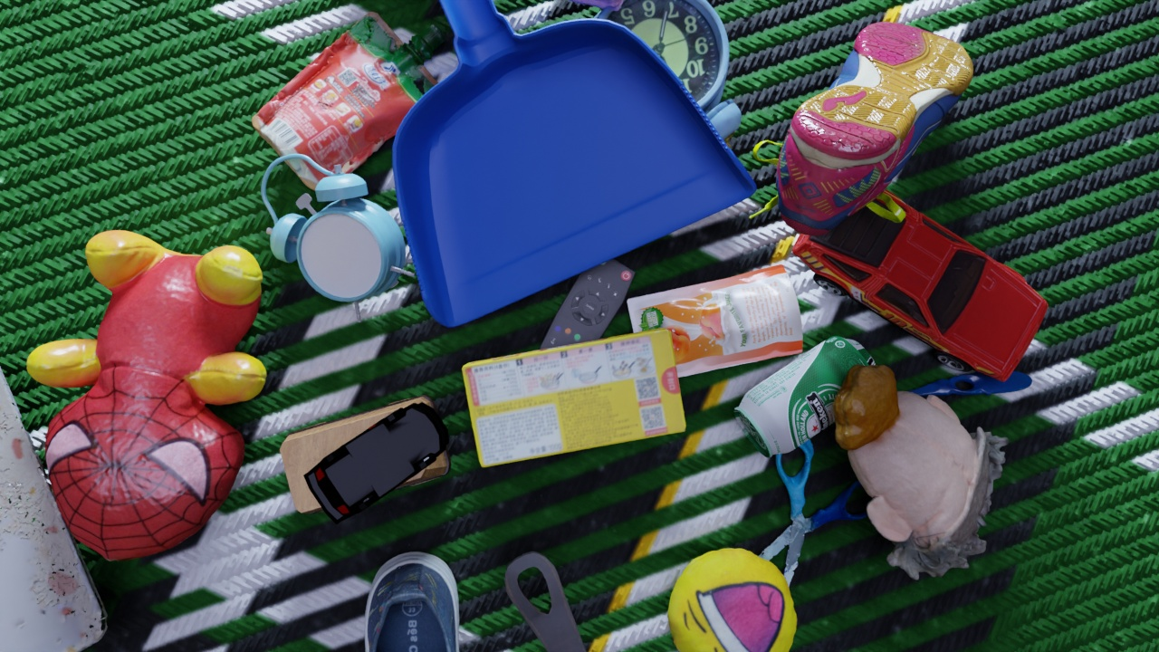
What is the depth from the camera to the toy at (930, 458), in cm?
58.6
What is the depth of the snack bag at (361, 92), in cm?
61.8
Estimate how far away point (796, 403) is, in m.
0.58
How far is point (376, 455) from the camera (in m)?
0.52
